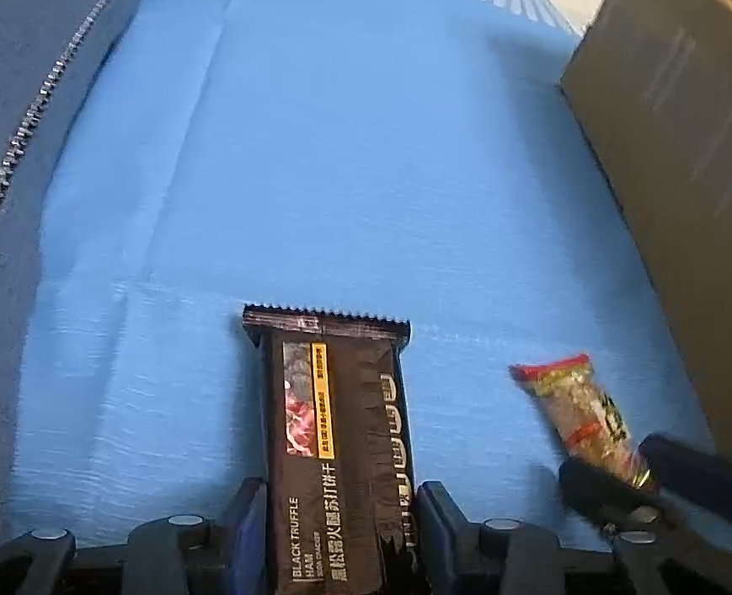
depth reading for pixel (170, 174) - 25.8 cm
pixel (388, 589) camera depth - 12.3 cm
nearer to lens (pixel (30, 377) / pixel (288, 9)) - pixel (30, 377)
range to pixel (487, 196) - 29.8 cm
